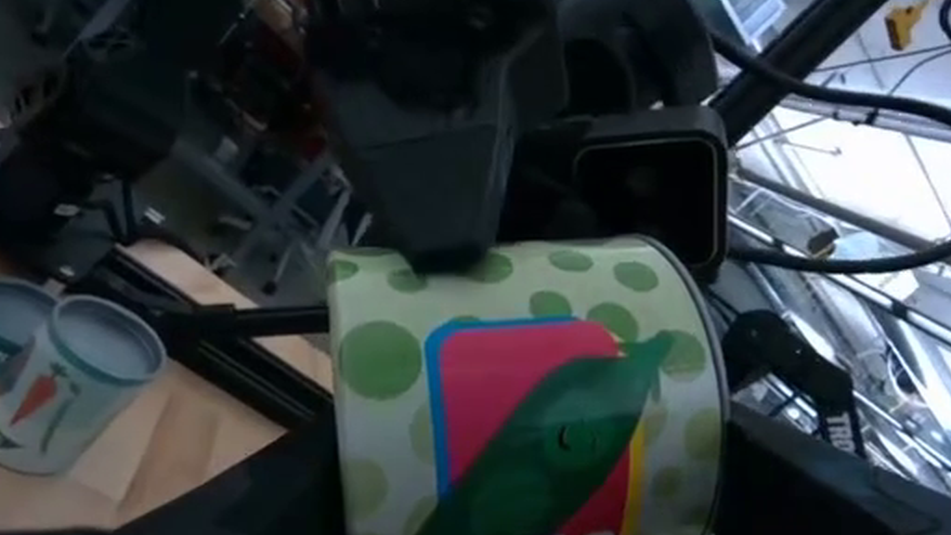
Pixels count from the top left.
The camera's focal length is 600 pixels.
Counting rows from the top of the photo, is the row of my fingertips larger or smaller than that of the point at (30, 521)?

Smaller.

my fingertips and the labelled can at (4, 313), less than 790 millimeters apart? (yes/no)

Yes.

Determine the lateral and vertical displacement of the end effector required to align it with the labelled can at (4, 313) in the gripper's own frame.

305 millimeters left and 64 millimeters down.

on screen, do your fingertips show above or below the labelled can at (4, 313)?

Below.

